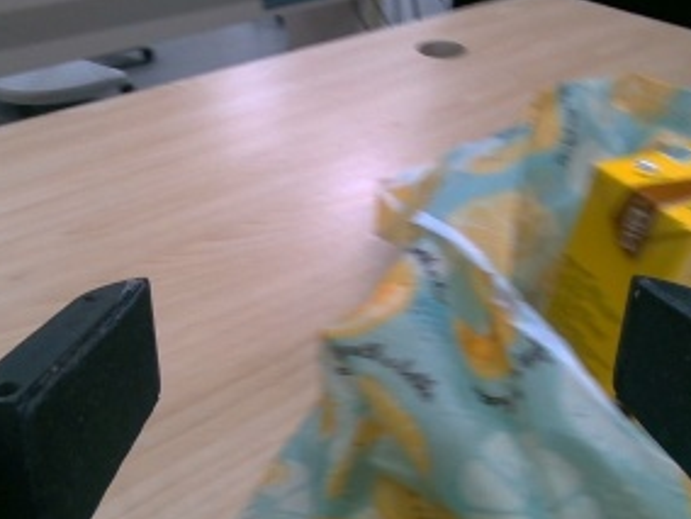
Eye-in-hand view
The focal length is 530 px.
pixel (363, 47) camera range: 548 millimetres.
camera distance pixel (217, 88) minus pixel (100, 281): 190 millimetres.
sensor-to-pixel (83, 25) distance: 1234 millimetres.
camera range to pixel (220, 154): 390 millimetres.
dist pixel (210, 342) to pixel (217, 88): 300 millimetres.
